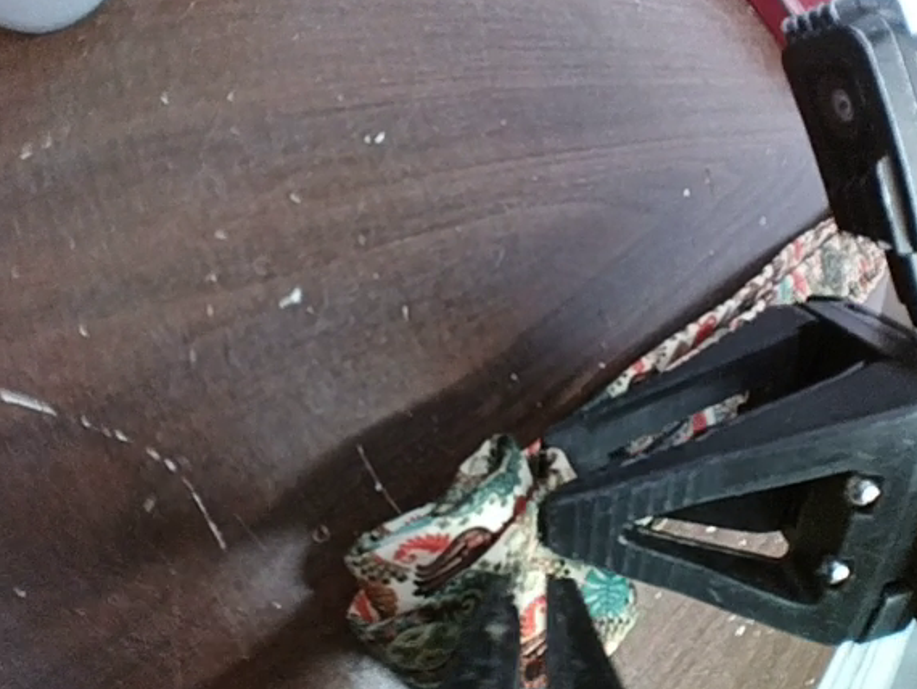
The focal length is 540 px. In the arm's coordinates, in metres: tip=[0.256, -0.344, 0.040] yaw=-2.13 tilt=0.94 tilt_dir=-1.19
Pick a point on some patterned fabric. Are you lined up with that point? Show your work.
Patterned fabric: pixel (422, 569)
Going straight down, the gripper lands at: (448, 573)
Offset right in the picture: about -0.019 m
Offset up in the picture: about 0.006 m
Picture right, in the arm's axes = (cos(yaw), sin(yaw)) = (cos(-2.13), sin(-2.13)) = (-0.531, -0.848)
Picture up, in the arm's axes = (-sin(yaw), cos(yaw)) = (0.848, -0.531)
Move = offset right * picture right + offset up * picture up = -0.019 * (-0.531, -0.848) + 0.006 * (0.848, -0.531) = (0.015, 0.013) m
Goal = tip + move = (0.256, -0.344) + (0.015, 0.013) = (0.271, -0.331) m
Distance to move = sqrt(0.015^2 + 0.013^2) = 0.01985 m
Lined up (within 0.02 m)? 0.01985 < 0.02, so yes
